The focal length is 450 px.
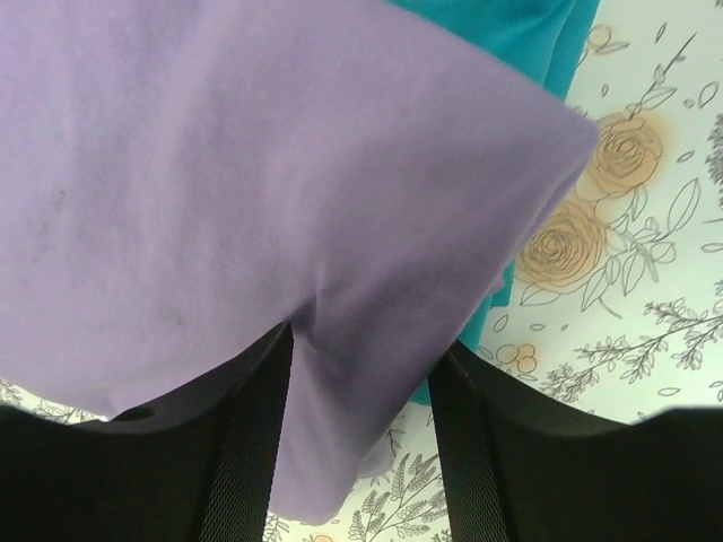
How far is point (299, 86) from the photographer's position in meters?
0.13

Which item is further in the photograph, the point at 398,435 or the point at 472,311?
the point at 398,435

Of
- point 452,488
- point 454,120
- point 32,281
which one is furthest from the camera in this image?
point 32,281

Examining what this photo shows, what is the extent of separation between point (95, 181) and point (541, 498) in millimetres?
166

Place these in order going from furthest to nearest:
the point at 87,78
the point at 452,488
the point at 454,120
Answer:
the point at 87,78 → the point at 454,120 → the point at 452,488

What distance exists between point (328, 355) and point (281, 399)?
0.03 metres

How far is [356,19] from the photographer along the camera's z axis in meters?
0.12

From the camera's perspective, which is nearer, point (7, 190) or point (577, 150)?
point (577, 150)

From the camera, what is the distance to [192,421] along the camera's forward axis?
70 millimetres

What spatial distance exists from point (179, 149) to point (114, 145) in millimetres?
25

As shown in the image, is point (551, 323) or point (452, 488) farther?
point (551, 323)

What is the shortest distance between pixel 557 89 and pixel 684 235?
0.08 metres

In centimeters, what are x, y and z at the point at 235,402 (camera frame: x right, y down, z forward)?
(-2.4, 2.4, 8.4)

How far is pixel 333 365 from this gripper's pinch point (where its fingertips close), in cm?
1.6

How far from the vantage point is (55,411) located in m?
0.24

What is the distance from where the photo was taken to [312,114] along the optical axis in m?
0.13

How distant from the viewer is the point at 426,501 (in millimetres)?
217

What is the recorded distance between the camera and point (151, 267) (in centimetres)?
16.1

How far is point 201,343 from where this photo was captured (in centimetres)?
16.9

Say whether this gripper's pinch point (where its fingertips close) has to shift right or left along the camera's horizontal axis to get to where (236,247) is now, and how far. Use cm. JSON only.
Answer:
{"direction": "left", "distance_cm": 4.2}

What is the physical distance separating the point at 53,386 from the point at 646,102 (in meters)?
0.27

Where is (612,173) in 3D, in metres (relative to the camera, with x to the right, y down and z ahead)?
(0.097, -0.040, 0.170)

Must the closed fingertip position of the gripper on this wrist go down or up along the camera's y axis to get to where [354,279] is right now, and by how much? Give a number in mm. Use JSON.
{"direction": "up", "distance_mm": 18}

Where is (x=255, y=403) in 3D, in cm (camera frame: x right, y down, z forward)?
(-2.4, 2.8, 9.8)

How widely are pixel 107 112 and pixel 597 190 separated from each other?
18.1cm

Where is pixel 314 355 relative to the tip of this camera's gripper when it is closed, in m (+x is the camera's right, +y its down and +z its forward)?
(-0.015, 0.009, 0.008)

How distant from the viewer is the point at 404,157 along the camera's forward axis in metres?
0.13
